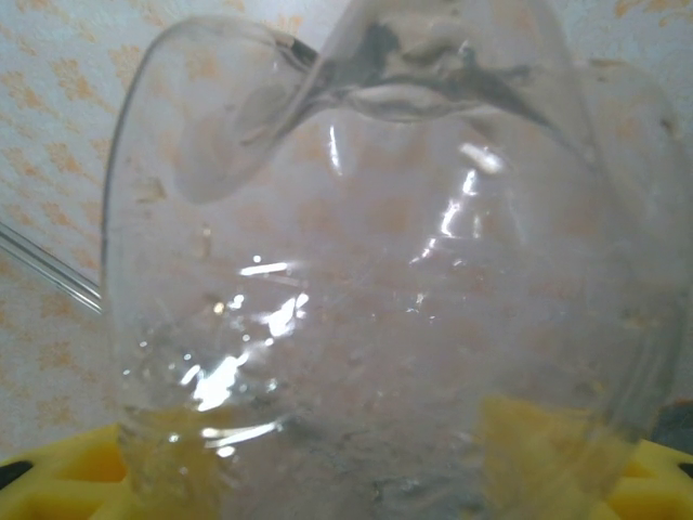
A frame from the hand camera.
lens-to-spot at pixel (649,43) distance (cm) = 29
the spot at pixel (24,317) distance from viewpoint (cm) = 72
farther of the spot at pixel (110,88) and the spot at pixel (27,276) = spot at pixel (27,276)
the spot at pixel (77,137) z distance from camera (cm) = 55
viewer distance to the spot at pixel (47,246) (cm) = 75
the spot at pixel (50,346) distance from viewpoint (cm) = 72
